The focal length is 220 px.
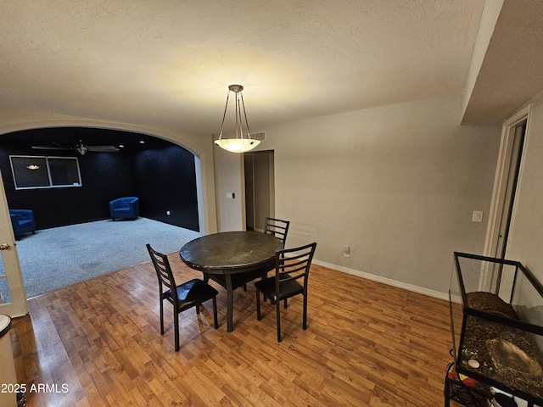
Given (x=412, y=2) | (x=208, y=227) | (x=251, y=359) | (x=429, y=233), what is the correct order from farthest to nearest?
(x=208, y=227), (x=429, y=233), (x=251, y=359), (x=412, y=2)

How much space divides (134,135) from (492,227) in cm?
627

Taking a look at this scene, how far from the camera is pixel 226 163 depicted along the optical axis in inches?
190

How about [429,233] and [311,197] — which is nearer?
[429,233]

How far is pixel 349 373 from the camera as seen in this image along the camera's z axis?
173 cm

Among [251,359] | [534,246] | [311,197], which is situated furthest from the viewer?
[311,197]

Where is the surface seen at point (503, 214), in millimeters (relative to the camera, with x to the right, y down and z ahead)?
(2306, 105, 2178)

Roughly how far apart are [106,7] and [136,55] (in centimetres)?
47

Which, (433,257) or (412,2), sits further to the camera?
(433,257)

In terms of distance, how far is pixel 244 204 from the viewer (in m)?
4.81

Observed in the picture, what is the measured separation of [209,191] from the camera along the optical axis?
4988mm

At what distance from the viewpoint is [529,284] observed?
1209mm

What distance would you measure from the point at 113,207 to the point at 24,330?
5818mm

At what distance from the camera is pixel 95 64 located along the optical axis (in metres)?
1.60

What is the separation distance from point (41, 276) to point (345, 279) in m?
4.80

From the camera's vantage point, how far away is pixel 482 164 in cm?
230

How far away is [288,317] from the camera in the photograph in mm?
2416

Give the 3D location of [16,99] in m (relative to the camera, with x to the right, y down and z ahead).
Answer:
(-2.68, -1.09, 2.30)

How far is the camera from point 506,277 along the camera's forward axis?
1.50 meters

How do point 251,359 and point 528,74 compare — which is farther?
point 251,359

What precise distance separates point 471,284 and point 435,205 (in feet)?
3.23

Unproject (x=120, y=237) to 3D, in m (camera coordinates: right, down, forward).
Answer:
(-3.84, 0.87, 5.56)

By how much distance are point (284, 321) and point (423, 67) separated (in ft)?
8.70
